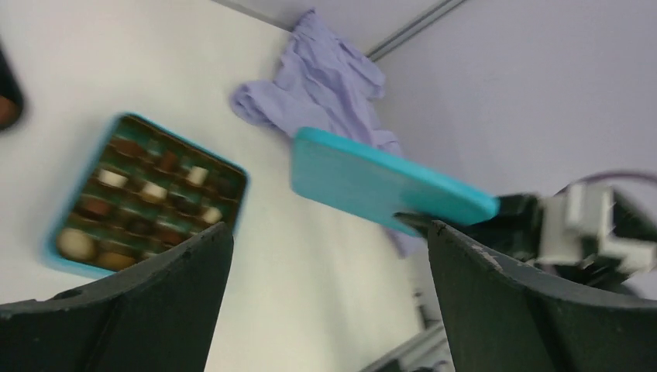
### The spot at x=200, y=342 is how far from the camera?
A. 5 centimeters B. 1 centimeter C. 11 centimeters D. 2 centimeters
C

### I want to know how far the spot at x=411, y=132 is from the camera.
A. 87 centimeters B. 133 centimeters
A

### how far away is the spot at x=173, y=74 from the camera in this shot
A. 50 centimeters B. 28 centimeters C. 16 centimeters D. 9 centimeters
A

### Estimate the distance that separates the spot at x=41, y=86 and the spot at x=173, y=74.
A. 55 centimeters B. 30 centimeters C. 16 centimeters
C

